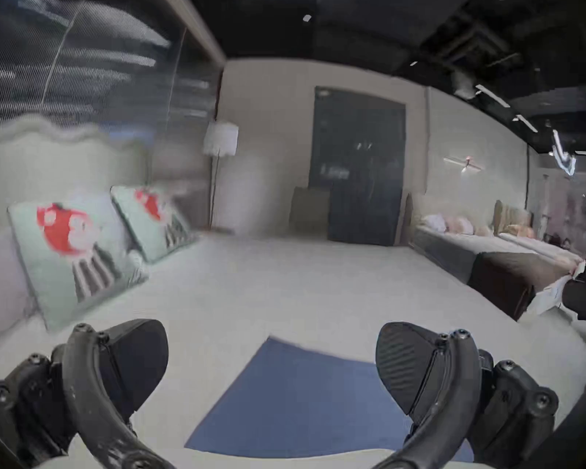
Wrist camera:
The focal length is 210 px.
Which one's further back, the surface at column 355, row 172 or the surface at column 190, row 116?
The surface at column 355, row 172.
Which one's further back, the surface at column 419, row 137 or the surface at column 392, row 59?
The surface at column 419, row 137.
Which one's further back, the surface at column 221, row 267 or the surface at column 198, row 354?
The surface at column 221, row 267.
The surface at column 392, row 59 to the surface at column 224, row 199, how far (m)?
3.13m.
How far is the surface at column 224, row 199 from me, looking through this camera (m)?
2.75m.
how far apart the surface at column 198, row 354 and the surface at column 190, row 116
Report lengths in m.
2.33m.
